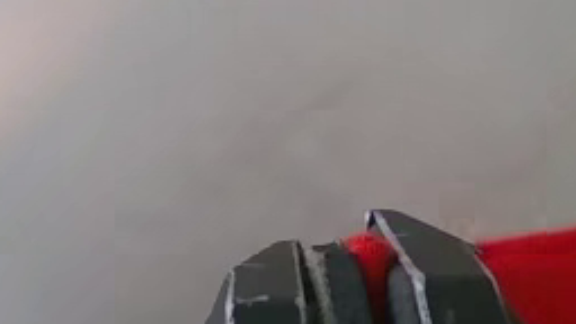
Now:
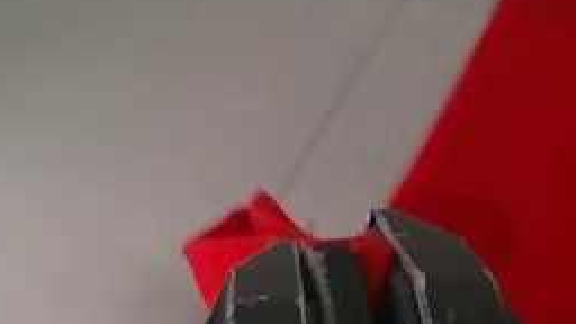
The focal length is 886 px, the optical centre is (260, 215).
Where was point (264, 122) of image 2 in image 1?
out of view
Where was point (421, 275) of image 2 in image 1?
on the gripper
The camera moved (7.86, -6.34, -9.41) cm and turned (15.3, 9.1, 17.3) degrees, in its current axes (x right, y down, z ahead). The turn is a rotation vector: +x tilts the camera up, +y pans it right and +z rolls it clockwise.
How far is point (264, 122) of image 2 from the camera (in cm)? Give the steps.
Same point in image 1: out of view, so can't triangulate
Depth by eye ≈ 24.6 cm
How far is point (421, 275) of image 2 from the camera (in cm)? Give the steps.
Same point in image 1: it moves with the camera, so can't triangulate
Depth by eye ≈ 7.3 cm
